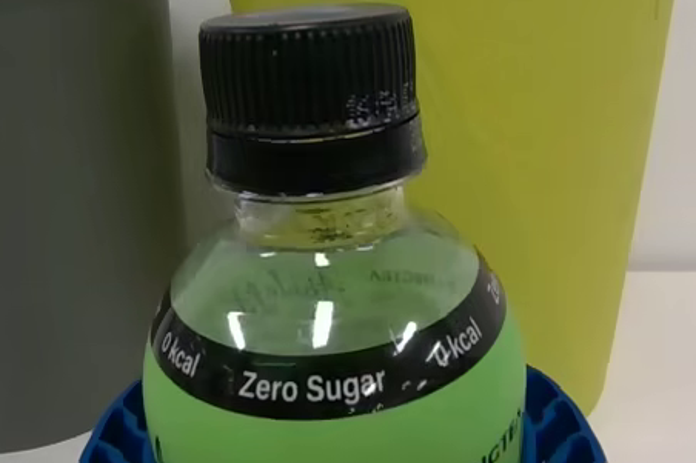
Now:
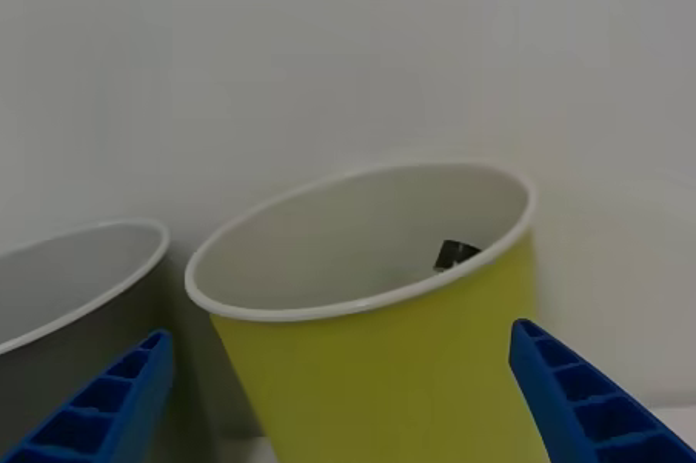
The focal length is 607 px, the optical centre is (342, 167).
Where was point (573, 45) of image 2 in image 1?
out of view
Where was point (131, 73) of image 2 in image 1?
out of view
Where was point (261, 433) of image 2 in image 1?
hidden
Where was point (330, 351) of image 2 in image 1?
out of view
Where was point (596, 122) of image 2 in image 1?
out of view
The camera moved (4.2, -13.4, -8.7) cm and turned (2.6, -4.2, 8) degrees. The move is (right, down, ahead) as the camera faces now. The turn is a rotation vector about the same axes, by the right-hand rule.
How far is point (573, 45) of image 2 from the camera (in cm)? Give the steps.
Same point in image 1: out of view, so can't triangulate
Depth by eye: about 39.3 cm
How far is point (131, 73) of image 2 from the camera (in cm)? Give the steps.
Same point in image 1: out of view, so can't triangulate
Depth by eye: about 44.4 cm
